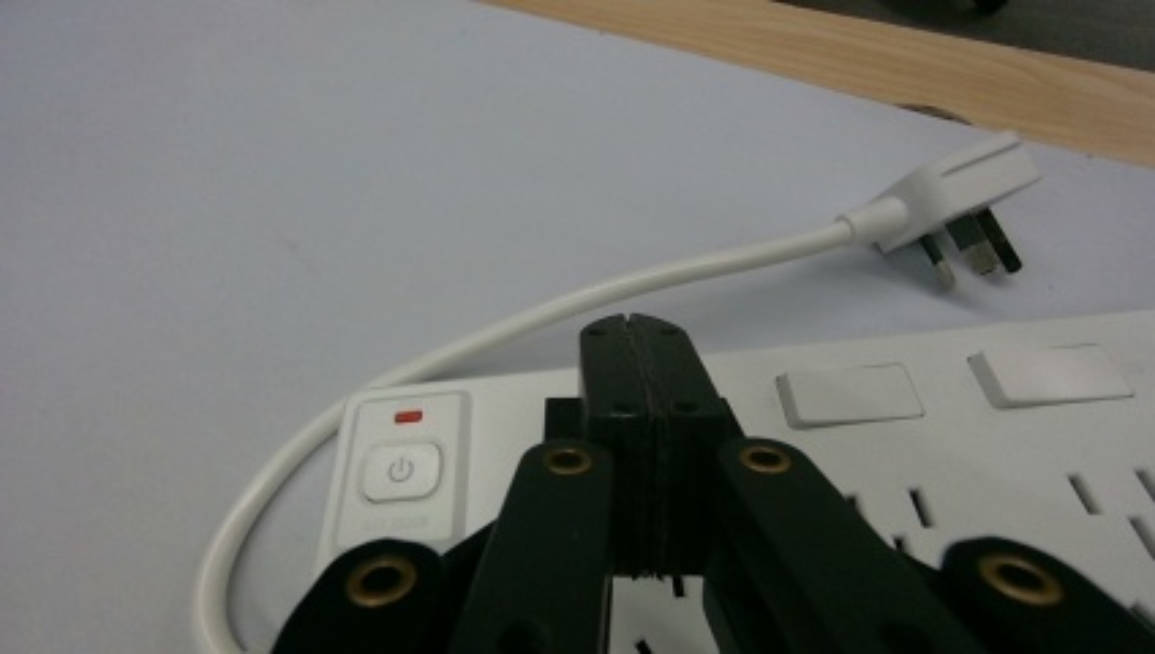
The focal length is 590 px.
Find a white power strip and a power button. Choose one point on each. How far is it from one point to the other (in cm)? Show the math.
White power strip: at (976, 429), depth ≈ 12.6 cm
Power button: at (401, 467), depth ≈ 13.4 cm
Difference across the image ≈ 12.6 cm
Depth difference = 13.4 - 12.6 = 0.8 cm
Distance = √(difference across the image² + depth difference²) = √(12.6² + 0.8²) = 12.6 cm
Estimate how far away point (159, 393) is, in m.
0.190
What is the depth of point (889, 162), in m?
0.213
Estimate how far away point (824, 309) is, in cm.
18.0
